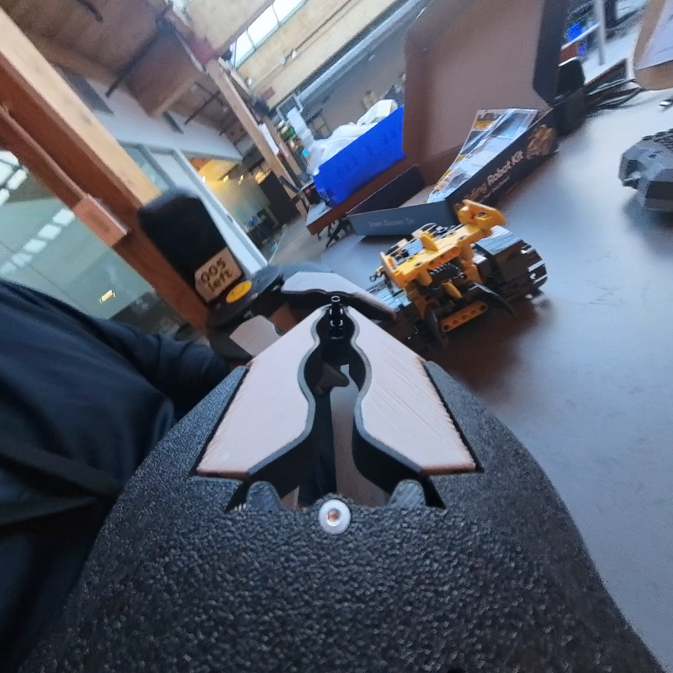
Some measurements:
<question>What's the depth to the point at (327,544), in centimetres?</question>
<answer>4.9 cm</answer>
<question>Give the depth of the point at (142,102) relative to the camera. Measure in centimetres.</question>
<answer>429.7 cm</answer>
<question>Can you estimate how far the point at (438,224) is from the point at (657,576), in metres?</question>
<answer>0.414 m</answer>
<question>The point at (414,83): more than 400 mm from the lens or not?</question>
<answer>yes</answer>
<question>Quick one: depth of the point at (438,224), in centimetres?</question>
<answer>42.8 cm</answer>
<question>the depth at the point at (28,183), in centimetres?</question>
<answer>234.1 cm</answer>
